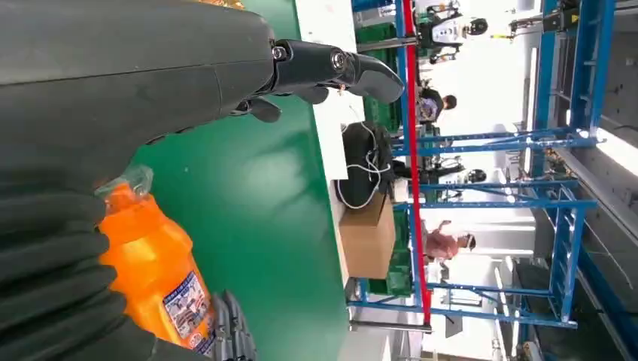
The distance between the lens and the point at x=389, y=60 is 8.2 ft.
